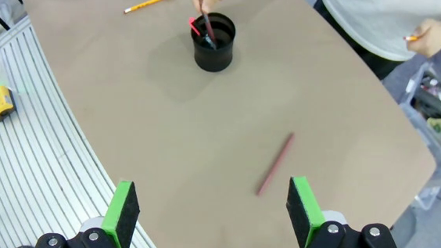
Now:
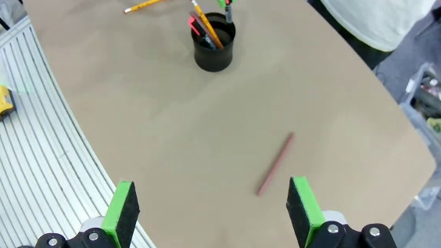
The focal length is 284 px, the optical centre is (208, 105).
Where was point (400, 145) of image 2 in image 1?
[400, 145]
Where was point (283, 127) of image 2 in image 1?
[283, 127]
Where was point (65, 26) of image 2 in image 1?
[65, 26]
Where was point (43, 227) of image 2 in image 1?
[43, 227]
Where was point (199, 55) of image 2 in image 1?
[199, 55]
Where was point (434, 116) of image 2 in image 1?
[434, 116]
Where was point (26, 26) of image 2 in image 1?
[26, 26]
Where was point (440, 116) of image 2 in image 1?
[440, 116]
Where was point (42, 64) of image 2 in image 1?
[42, 64]
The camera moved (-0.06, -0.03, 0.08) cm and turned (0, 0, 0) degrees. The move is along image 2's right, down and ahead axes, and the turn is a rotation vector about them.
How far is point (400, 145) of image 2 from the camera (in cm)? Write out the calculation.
Match in image 1: (400, 145)
Lens distortion: too large to triangulate
Depth ~ 53.4 cm
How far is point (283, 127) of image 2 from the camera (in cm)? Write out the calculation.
Match in image 1: (283, 127)
Lens distortion: small
Corrected for the turn = (283, 127) rotated by (0, 0, 0) degrees = (283, 127)
Shift in x = 283 - 283 = 0 px, too small to triangulate
Depth ~ 55.6 cm
